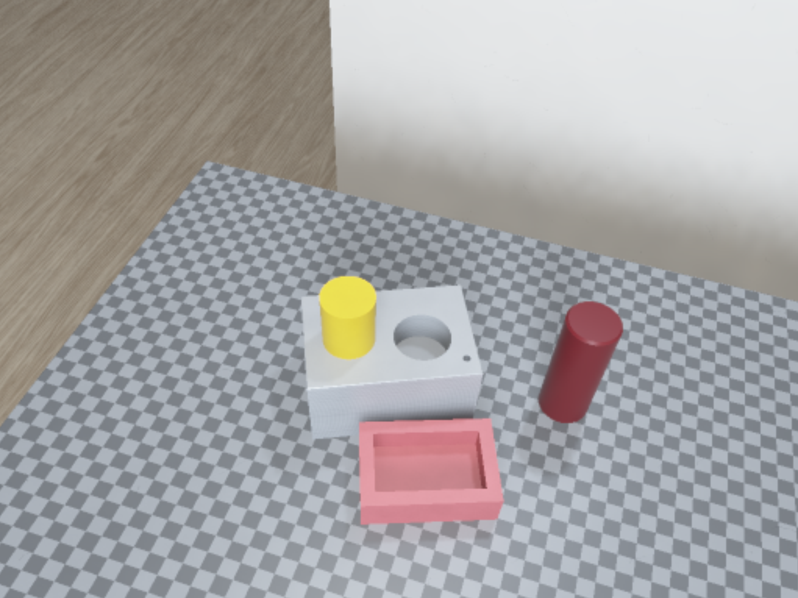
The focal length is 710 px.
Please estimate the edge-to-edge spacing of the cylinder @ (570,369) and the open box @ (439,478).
About 45 millimetres.
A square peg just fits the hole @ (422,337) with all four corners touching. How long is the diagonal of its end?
About 36 millimetres.
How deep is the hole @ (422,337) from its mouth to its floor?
About 22 millimetres.
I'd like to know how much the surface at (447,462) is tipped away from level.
About 0°.
